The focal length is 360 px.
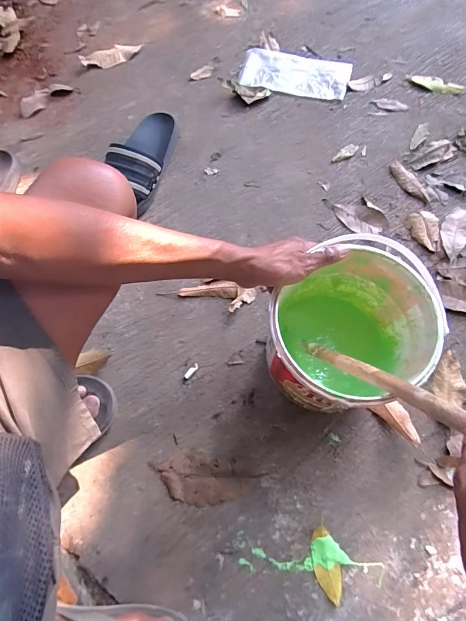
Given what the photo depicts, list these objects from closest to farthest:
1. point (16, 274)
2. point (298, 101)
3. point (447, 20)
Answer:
1. point (16, 274)
2. point (298, 101)
3. point (447, 20)

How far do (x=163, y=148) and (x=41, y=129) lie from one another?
0.309 m

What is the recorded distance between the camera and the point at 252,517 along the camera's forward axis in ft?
1.615

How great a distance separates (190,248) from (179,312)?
0.283 m

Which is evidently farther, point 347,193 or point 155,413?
point 347,193

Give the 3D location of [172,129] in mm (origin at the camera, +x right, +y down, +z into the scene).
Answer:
(-121, -359, 710)

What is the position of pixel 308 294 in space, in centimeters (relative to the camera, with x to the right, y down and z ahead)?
(11.7, -2.4, 55.7)

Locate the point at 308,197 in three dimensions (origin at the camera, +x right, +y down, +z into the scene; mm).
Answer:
(145, -217, 686)

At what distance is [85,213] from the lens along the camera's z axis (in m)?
0.285

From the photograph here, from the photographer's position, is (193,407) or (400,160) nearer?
(193,407)

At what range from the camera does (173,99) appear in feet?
2.598

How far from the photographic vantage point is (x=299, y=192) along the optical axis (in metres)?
0.691

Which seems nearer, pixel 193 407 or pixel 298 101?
pixel 193 407

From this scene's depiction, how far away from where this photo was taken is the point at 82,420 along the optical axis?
1.305 ft

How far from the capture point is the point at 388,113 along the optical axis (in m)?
0.762

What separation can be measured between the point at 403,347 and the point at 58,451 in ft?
1.436

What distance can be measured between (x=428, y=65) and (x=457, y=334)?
2.141 ft

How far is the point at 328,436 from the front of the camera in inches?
20.90

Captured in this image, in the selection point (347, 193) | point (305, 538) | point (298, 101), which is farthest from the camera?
point (298, 101)

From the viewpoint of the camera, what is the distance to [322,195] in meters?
0.686

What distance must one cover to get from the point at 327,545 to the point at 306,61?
3.129 feet

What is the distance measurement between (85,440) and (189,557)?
0.726ft

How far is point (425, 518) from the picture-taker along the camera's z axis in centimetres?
48.5
